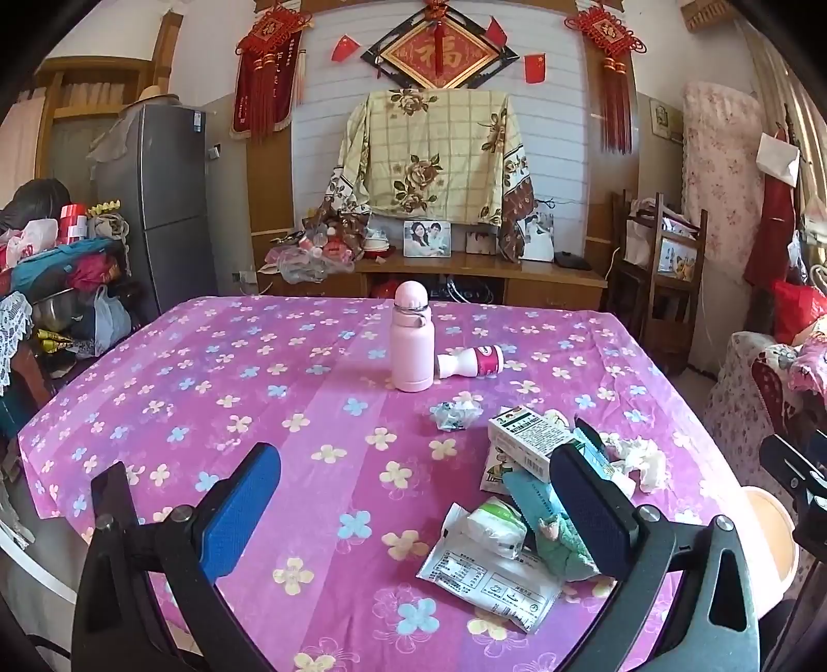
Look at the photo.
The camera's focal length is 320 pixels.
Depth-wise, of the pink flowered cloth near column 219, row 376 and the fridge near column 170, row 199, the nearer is the pink flowered cloth.
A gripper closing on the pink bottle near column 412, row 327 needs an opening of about 6.5 cm.
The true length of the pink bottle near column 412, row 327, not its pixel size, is 17.0 cm.
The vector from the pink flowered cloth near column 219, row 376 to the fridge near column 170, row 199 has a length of 141.5 cm.
